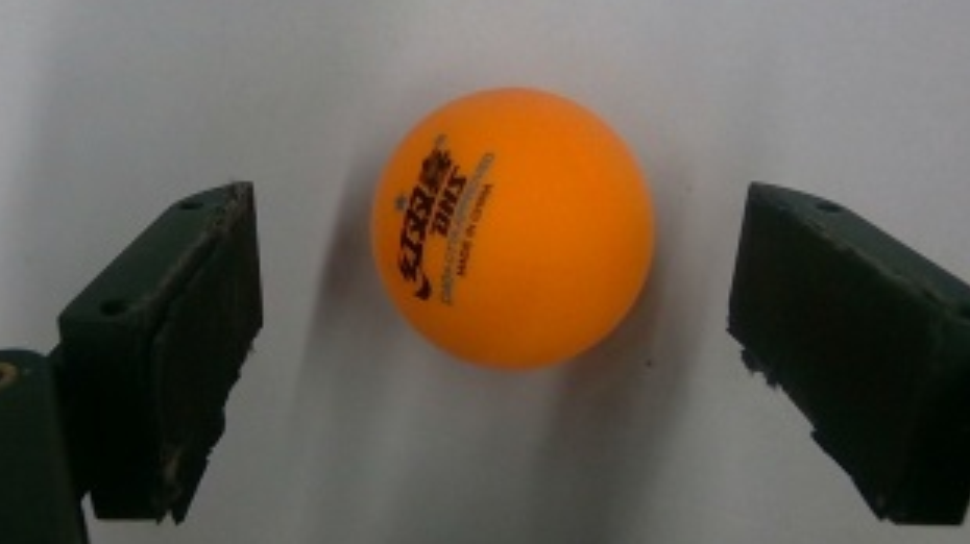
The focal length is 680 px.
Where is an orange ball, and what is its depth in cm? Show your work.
Pixel: (514, 229)
Edges: (413, 128), (612, 327)
Apparent size = √((612 − 413)² + (327 − 128)²) = 281 px
Real size ≈ 3.5 cm
Distance = focal length × real size / apparent size = 680 × 3.5 / 281 = 8.5 cm
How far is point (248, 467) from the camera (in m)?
0.131
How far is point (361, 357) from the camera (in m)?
0.130
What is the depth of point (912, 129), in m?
0.121
